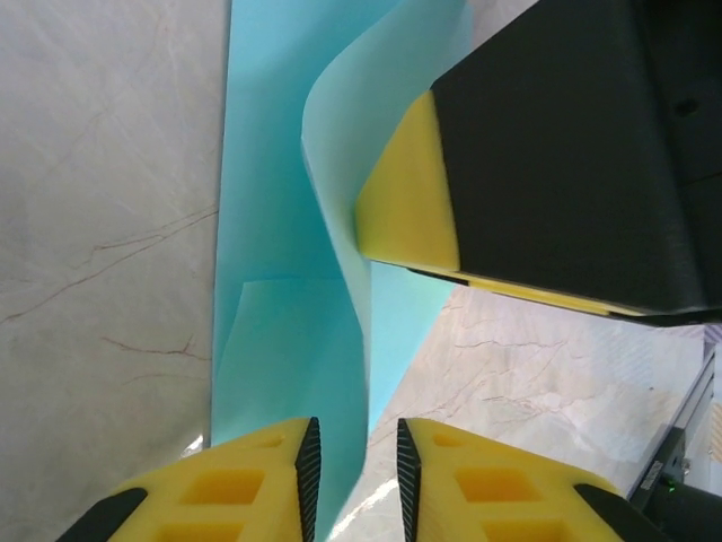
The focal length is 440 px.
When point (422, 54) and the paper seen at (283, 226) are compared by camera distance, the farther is point (422, 54).
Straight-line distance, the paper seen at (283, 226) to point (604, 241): 7.0 centimeters.
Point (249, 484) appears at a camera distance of 6.9 centimeters.
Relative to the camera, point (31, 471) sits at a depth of 7.7 centimeters.
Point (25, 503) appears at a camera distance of 7.7 centimeters.
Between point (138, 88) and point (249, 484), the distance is 7.5 centimeters.
